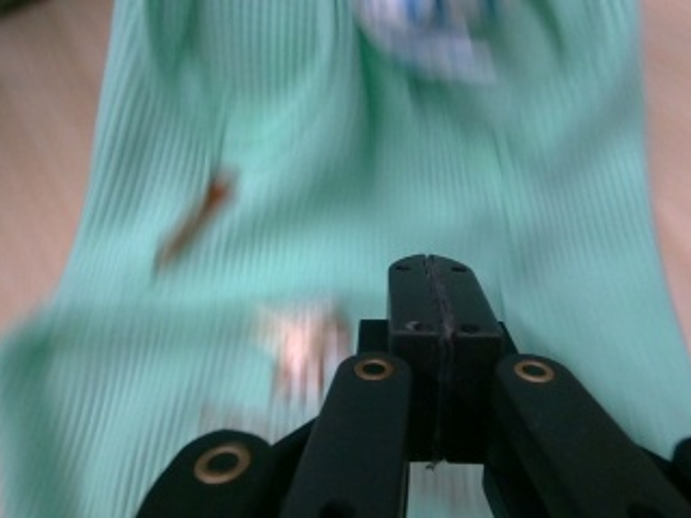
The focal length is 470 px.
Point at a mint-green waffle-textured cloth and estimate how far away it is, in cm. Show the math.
Pixel: (398, 167)
Opposite edges: (69, 264), (648, 198)
Apparent size = √((648 − 69)² + (264 − 198)²) = 583 px
True size ≈ 19.5 cm
Distance from the camera = focal length × true size ÷ apparent size = 470 × 19.5 ÷ 583 = 15.7 cm
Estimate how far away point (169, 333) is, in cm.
14.6
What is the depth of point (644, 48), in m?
0.178
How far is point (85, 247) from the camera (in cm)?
16.5
